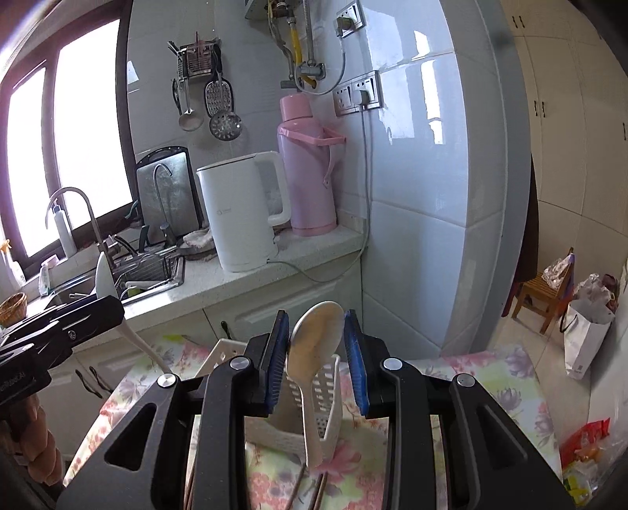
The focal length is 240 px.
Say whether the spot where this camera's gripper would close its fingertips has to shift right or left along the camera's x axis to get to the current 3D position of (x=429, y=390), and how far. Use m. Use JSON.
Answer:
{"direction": "right", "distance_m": 0.038}

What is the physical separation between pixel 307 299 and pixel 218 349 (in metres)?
0.409

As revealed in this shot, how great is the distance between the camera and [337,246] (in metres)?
0.609

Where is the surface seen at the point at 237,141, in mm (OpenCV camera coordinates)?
(-271, -408, 736)

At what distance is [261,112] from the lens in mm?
723

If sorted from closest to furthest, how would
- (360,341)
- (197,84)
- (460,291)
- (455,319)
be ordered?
(360,341) → (460,291) → (455,319) → (197,84)

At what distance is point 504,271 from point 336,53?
0.695m

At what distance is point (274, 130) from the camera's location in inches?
30.24

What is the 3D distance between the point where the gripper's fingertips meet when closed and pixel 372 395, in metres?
0.064

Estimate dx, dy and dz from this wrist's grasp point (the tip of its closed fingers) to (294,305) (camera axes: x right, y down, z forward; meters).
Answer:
(-0.058, 0.086, 0.516)

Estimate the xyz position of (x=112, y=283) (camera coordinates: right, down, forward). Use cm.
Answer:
(-12.6, 1.5, 11.1)

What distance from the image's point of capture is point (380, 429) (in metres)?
0.268

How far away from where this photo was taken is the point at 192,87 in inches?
22.64

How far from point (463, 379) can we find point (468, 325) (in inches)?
23.40

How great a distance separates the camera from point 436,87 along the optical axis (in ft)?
0.955

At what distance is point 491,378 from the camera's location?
28.6 centimetres

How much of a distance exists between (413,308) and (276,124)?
2.440 ft

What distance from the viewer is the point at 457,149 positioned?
316 millimetres

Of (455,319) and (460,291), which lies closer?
(460,291)

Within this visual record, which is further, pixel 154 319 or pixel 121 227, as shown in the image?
pixel 121 227

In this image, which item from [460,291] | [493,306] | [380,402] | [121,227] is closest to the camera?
[380,402]

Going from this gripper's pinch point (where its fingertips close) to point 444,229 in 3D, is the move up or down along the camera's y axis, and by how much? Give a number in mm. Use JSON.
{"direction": "up", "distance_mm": 92}

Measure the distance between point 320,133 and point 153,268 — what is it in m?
0.730

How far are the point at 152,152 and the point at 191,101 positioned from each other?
313 mm

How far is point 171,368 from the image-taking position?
0.400 meters

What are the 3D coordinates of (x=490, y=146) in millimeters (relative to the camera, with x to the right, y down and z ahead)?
(322, -209, 325)

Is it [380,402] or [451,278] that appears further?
[451,278]
